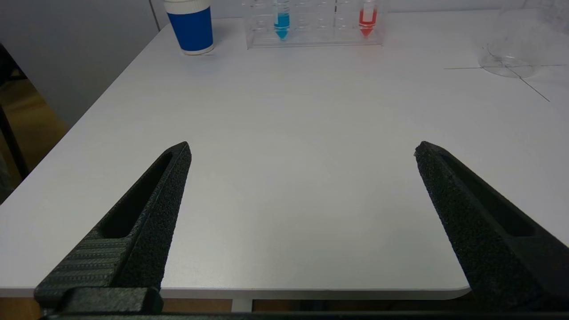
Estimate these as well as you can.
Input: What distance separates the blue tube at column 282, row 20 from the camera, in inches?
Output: 19.3 inches
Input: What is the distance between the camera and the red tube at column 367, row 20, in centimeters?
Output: 48.0 centimeters
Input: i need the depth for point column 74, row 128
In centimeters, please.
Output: 35.5 centimeters
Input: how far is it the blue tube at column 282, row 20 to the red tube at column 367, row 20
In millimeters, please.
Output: 145 millimeters
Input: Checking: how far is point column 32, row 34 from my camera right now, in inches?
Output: 27.7 inches
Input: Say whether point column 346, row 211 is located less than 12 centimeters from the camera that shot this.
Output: nope
